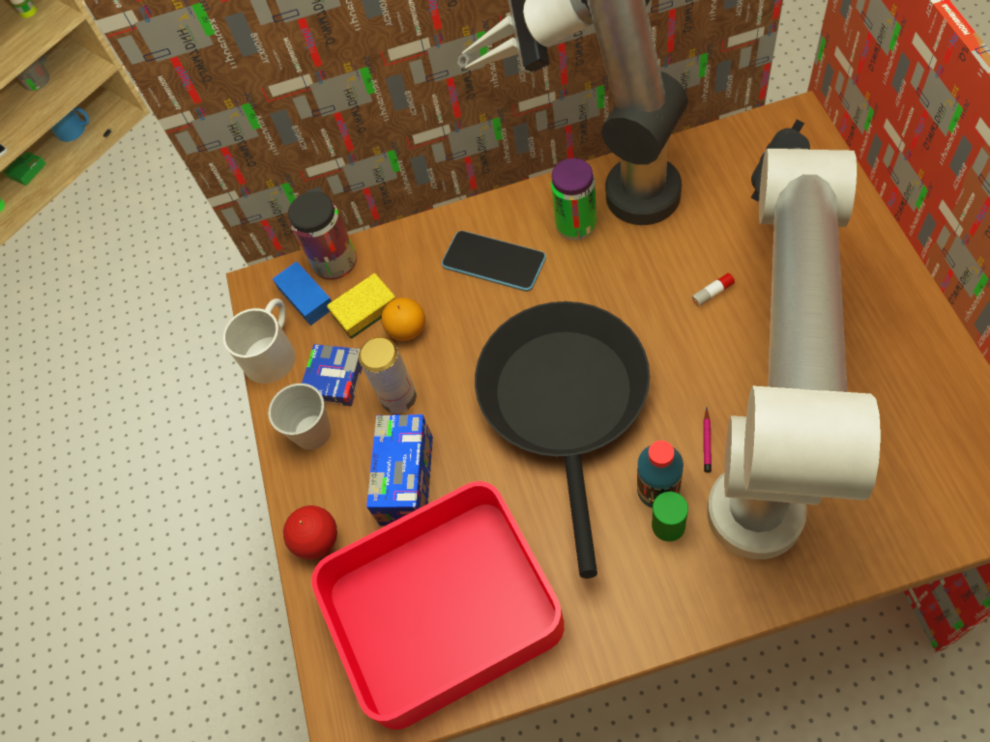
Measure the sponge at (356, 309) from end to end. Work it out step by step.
True size ≈ 9.1 cm
Edge pixels: (338, 322), (388, 288)
Apparent size = sqrt((388 - 338)^2 + (322 - 288)^2) = 60 px
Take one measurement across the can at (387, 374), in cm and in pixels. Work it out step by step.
True size ≈ 5.0 cm
Edge pixels: (371, 383), (405, 366)
Apparent size = sqrt((405 - 371)^2 + (383 - 366)^2) = 38 px
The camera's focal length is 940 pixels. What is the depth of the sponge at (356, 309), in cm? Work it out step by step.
Depth = focal length * true size / apparent size = 940 * 9.1 / 60 = 142.6 cm
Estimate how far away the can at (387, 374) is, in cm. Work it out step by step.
Depth = focal length * true size / apparent size = 940 * 5.0 / 38 = 123.7 cm
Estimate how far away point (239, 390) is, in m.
2.217
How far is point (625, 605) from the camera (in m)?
1.179
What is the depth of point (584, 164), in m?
1.360
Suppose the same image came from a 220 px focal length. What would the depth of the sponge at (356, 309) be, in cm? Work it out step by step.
Depth = focal length * true size / apparent size = 220 * 9.1 / 60 = 33.4 cm
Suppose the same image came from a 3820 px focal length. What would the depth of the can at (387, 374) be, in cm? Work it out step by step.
Depth = focal length * true size / apparent size = 3820 * 5.0 / 38 = 502.6 cm
